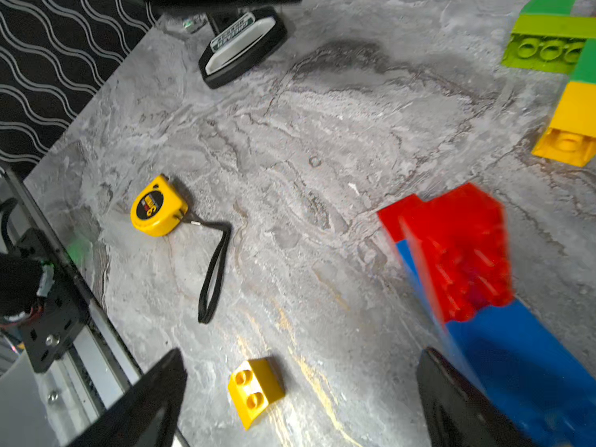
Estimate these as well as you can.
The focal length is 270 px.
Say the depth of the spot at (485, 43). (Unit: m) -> Maybe 0.248 m.
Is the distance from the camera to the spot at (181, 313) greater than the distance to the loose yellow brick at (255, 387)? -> Yes
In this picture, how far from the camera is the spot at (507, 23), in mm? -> Around 248 mm.
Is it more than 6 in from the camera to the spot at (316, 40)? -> Yes
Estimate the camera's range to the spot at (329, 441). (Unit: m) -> Looks like 0.189 m.
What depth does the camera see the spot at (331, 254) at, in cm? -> Somewhere near 23.3 cm.
